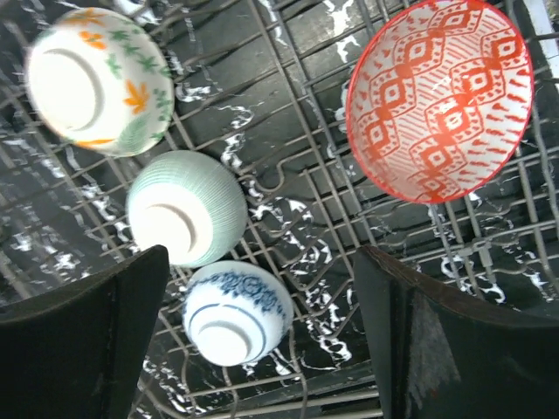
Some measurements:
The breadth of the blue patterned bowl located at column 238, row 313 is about 0.107 metres.
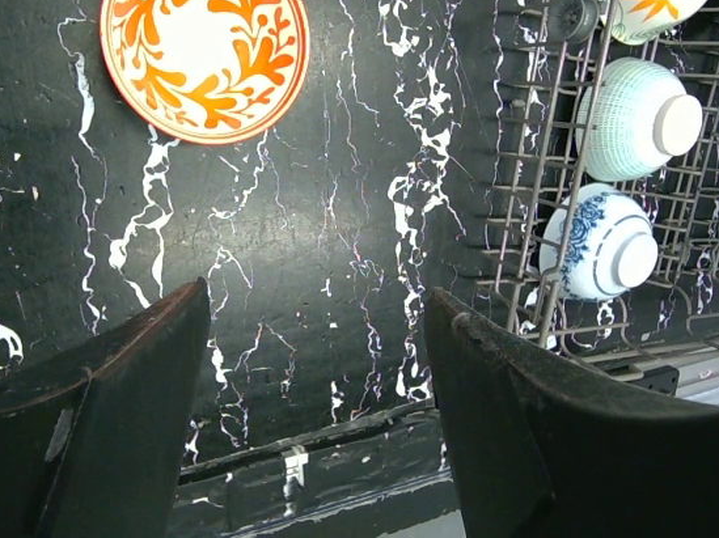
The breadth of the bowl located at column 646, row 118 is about 0.087 metres.
